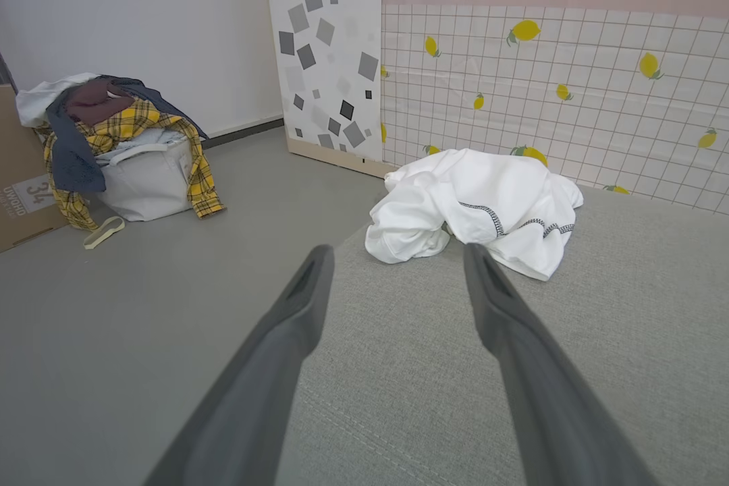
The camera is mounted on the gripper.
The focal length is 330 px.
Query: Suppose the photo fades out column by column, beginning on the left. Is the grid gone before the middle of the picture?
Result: no
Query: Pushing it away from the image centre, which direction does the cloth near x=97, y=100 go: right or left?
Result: left
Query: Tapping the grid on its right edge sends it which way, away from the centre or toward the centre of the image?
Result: toward the centre
